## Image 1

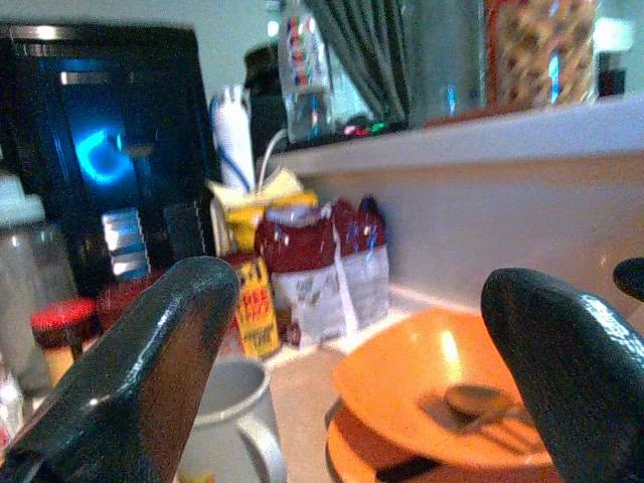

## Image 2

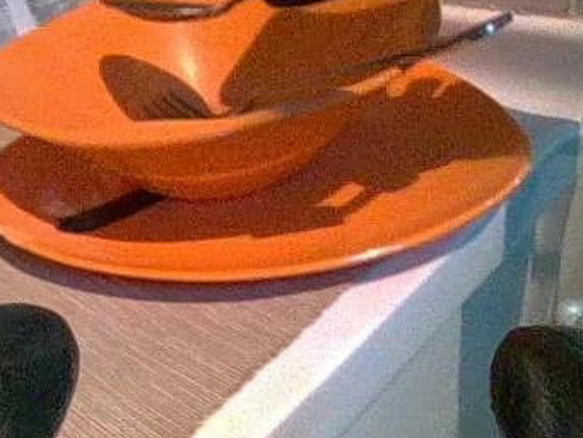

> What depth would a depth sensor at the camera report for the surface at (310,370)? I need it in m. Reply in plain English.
The depth is 0.212 m.
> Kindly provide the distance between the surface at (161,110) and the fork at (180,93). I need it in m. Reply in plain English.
~0.017 m
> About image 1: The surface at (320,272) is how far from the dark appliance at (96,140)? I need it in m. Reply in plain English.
About 0.349 m, straight-line.
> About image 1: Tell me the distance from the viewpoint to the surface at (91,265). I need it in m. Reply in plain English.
Roughly 0.551 m from the viewpoint.
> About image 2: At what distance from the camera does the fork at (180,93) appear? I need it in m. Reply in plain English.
Looks like 0.344 m.
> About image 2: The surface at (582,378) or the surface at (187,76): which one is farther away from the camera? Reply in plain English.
the surface at (187,76)
